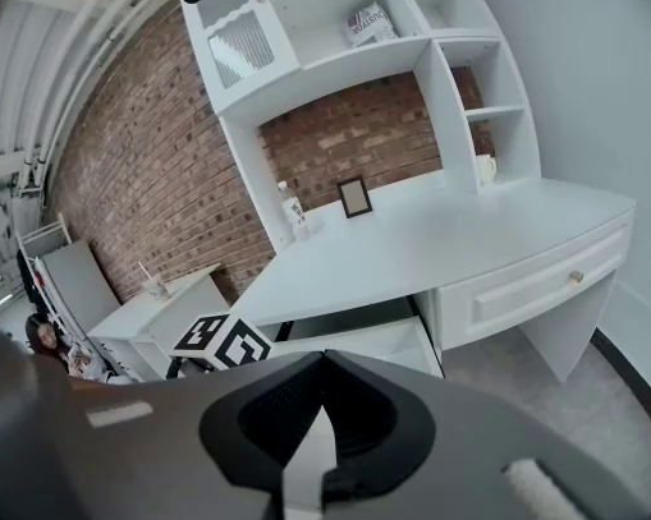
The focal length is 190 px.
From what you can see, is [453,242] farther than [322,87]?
No

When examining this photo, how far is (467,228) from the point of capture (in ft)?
1.148

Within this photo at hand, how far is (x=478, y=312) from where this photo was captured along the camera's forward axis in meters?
0.269

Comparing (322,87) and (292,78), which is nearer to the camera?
(292,78)

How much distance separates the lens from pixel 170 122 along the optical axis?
0.740 m

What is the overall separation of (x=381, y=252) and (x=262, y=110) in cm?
65.8

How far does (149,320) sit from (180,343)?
2.372 ft

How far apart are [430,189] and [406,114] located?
1.127 ft

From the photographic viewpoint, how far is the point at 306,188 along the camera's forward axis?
33.42 inches

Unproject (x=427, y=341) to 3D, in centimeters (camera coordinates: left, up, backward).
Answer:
(-17.4, -14.0, -29.4)

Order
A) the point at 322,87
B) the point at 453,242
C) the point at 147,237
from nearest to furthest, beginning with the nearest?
the point at 453,242
the point at 322,87
the point at 147,237

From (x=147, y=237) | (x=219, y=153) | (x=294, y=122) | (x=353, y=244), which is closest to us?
(x=353, y=244)

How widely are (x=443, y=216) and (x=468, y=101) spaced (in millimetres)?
653

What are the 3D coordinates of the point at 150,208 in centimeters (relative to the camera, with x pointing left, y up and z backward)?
(114.6, 32.9, -97.3)

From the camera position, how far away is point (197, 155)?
2.686ft

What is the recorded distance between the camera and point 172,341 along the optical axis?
670 millimetres

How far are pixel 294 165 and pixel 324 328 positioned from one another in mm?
696

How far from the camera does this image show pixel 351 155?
2.517 feet

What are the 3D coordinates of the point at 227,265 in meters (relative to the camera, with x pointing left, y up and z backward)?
(0.589, -0.033, -1.076)

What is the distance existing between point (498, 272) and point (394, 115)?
0.768 m

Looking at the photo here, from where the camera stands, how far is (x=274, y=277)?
0.474m

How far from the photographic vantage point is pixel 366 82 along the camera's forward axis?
2.037 feet
